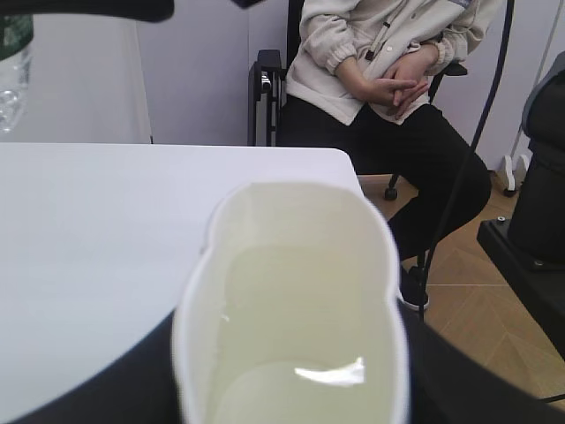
Which is farther from the spot the photo was taken from, the spot at pixel (404, 195) or the spot at pixel (438, 361)?
A: the spot at pixel (404, 195)
B: the spot at pixel (438, 361)
Answer:
A
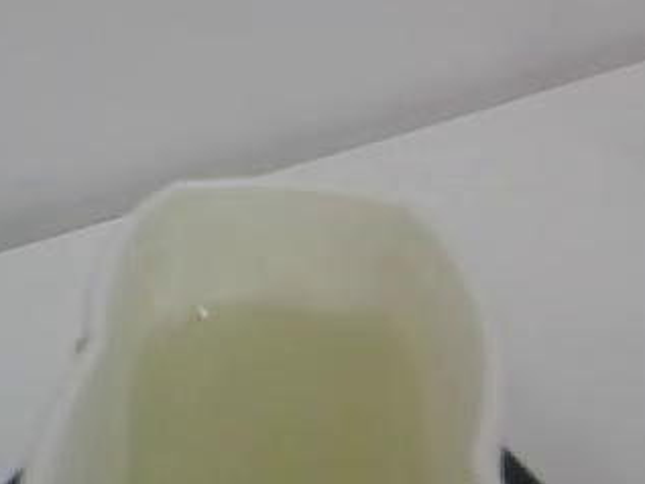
Which is farther from the spot the photo was taken from, the spot at pixel (560, 358) or the spot at pixel (324, 133)?
A: the spot at pixel (324, 133)
B: the spot at pixel (560, 358)
Answer:
A
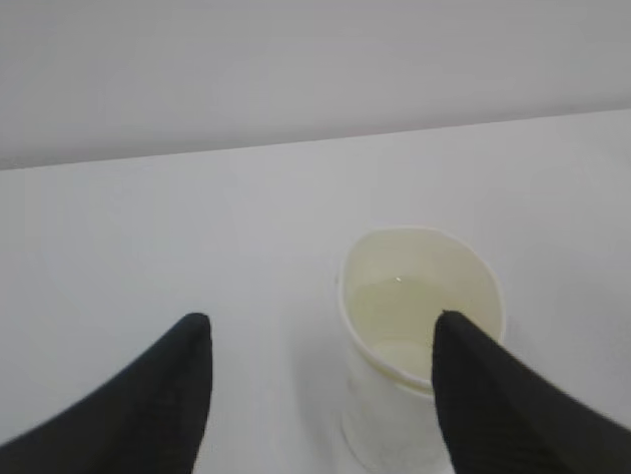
Which is farther from the spot the photo was taken from, the spot at pixel (69, 133) or the spot at pixel (268, 248)?
A: the spot at pixel (268, 248)
B: the spot at pixel (69, 133)
Answer:
B
